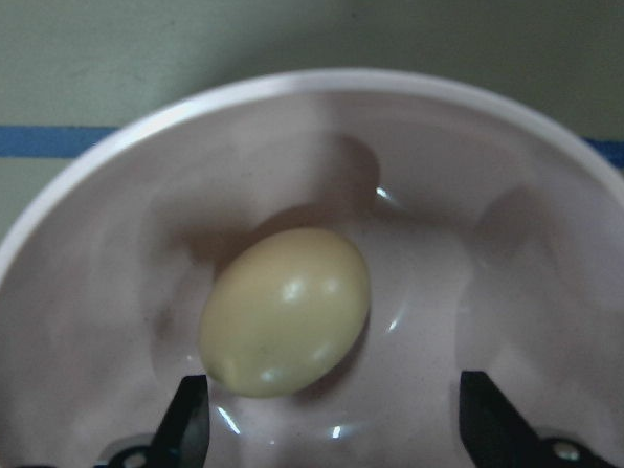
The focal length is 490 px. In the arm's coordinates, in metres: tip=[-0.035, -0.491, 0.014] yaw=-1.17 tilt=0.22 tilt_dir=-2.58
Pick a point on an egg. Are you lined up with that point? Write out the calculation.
Egg: at (285, 311)
Where the gripper would land: (328, 373)
Error right in the image: about -0.014 m
Error up in the image: about 0.041 m
Image right, in the arm's axes = (cos(yaw), sin(yaw)) = (cos(-1.17), sin(-1.17)) = (0.390, -0.921)
Image up, in the arm's axes = (-sin(yaw), cos(yaw)) = (0.921, 0.390)
Move = error right * image right + error up * image up = -0.014 * (0.390, -0.921) + 0.041 * (0.921, 0.390) = (0.032, 0.029) m
Goal = tip + move = (-0.035, -0.491) + (0.032, 0.029) = (-0.003, -0.462) m
Length of the move = sqrt(0.032^2 + 0.029^2) = 0.043 m
Lined up (within 0.02 m)? 0.043 >= 0.02, so no
